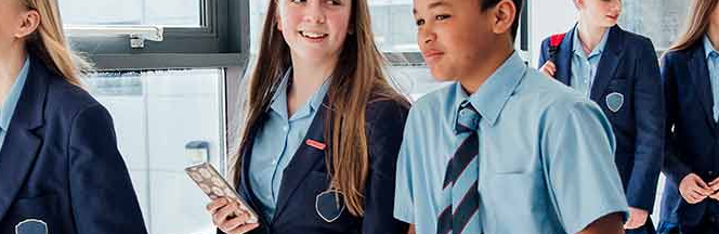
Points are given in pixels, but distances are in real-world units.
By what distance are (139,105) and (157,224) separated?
1.36ft

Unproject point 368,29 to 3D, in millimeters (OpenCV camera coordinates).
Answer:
(16, -158, 2306)

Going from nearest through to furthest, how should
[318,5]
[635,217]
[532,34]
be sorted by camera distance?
[318,5], [635,217], [532,34]

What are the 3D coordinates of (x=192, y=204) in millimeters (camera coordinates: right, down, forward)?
(-568, 296, 4273)

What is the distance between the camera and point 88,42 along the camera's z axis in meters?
3.85

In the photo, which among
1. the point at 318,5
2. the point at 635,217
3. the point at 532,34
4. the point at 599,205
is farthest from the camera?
the point at 532,34

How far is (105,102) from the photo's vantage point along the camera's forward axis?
395 centimetres

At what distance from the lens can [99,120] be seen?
7.16 ft

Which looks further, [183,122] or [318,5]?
[183,122]

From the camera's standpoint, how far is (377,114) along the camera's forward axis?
2.16 m

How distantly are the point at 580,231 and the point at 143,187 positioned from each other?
256 centimetres

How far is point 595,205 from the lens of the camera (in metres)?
1.74

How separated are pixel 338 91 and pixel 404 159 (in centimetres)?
27

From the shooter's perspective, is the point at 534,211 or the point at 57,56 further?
the point at 57,56

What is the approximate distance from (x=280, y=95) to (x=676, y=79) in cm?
220

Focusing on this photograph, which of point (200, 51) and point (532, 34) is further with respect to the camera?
point (532, 34)

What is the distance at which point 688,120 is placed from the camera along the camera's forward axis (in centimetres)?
416

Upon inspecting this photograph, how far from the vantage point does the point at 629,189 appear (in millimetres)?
3825

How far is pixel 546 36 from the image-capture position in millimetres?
5453

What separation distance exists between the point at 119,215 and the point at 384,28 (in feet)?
10.1

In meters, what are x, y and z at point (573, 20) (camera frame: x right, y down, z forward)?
(0.93, -0.42, 5.64)

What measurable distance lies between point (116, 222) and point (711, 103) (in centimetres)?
255

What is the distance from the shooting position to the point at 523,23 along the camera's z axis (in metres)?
5.62
